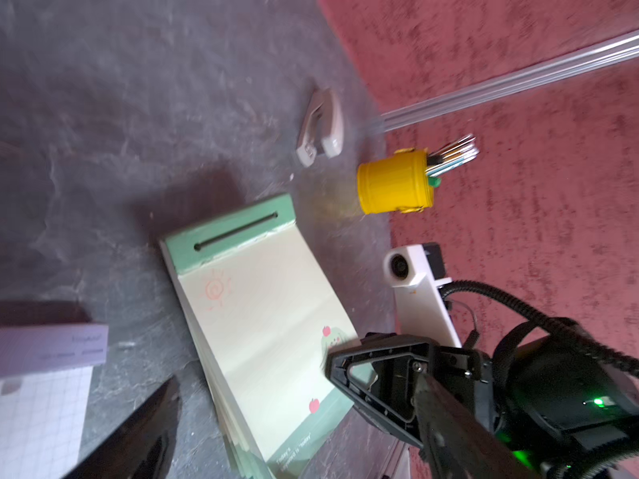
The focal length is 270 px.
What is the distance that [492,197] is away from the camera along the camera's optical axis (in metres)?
0.67

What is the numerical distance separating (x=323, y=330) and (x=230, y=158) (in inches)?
5.80

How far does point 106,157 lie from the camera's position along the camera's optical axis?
13.6cm

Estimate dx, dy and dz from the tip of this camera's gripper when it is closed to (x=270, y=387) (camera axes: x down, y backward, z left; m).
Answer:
(0.030, -0.059, 0.021)

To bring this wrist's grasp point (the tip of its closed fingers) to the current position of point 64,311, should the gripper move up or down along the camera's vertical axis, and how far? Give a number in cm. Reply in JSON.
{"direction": "up", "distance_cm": 1.8}

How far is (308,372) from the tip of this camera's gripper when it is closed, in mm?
81

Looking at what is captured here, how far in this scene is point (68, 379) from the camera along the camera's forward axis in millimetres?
111

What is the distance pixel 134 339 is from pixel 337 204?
0.32 metres

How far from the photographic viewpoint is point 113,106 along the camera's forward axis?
0.460 feet

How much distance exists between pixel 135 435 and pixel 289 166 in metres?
0.27

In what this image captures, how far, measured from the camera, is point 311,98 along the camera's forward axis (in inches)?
14.09

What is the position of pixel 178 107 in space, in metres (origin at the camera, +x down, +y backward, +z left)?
(-0.085, -0.177, 0.097)

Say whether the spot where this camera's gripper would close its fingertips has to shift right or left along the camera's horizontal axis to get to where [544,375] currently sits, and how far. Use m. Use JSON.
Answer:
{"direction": "right", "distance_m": 0.171}

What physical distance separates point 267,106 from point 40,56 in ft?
0.59

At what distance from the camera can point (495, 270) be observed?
0.65m

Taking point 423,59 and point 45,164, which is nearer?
point 45,164

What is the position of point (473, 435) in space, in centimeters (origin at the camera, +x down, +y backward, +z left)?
(4.6, -7.2, -3.8)

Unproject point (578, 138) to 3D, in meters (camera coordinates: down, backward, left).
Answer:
(-0.198, -0.609, -0.538)

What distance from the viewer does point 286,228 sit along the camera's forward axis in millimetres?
192

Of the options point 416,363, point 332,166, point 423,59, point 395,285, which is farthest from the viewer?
point 423,59

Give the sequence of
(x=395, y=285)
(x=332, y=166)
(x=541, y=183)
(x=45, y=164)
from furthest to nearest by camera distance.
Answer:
1. (x=541, y=183)
2. (x=332, y=166)
3. (x=395, y=285)
4. (x=45, y=164)

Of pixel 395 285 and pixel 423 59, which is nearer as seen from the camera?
pixel 395 285

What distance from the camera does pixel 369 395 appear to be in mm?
182

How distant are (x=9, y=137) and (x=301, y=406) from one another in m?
0.19

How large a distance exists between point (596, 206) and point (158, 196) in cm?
77.8

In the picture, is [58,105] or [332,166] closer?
[58,105]

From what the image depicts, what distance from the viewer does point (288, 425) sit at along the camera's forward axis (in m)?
0.15
